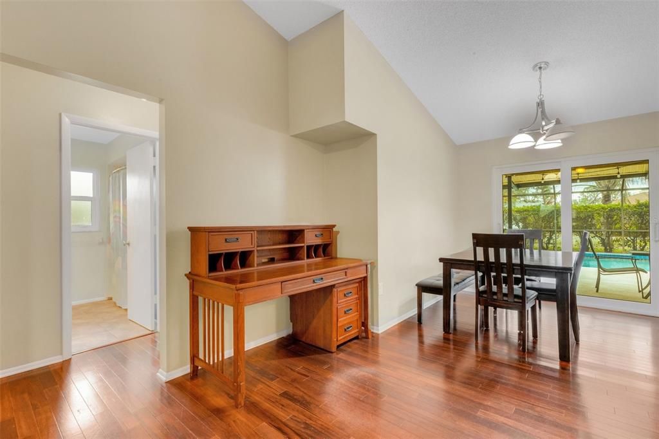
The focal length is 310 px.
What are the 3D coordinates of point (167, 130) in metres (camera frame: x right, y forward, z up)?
(-1.27, 2.42, 0.69)

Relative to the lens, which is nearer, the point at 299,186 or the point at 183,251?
the point at 183,251

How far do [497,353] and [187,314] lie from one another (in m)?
2.72

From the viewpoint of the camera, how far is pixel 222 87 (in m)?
2.81

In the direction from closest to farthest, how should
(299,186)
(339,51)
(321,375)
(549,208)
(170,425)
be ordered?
(170,425)
(321,375)
(339,51)
(299,186)
(549,208)

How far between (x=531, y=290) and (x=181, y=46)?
12.6ft

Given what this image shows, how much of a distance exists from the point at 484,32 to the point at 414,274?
2737mm

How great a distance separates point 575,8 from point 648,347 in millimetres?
3069

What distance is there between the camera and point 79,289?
457 cm

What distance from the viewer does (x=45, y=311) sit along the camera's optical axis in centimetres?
266

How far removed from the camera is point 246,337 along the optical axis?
295 centimetres

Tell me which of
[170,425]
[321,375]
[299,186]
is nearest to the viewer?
[170,425]

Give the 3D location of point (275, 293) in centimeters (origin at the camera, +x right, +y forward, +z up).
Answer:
(-41, 234, -56)

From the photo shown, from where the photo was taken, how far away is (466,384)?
2.26 meters

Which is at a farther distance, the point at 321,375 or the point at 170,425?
the point at 321,375

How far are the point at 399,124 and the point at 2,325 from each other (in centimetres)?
417

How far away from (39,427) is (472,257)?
11.9ft

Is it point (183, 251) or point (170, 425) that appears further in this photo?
point (183, 251)

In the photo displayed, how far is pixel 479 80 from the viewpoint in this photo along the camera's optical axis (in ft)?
11.7

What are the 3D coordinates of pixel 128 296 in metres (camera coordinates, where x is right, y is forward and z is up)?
(-2.49, 3.84, -0.95)

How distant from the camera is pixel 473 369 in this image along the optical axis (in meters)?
2.48

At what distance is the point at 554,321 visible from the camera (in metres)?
3.54

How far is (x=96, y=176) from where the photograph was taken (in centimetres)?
480
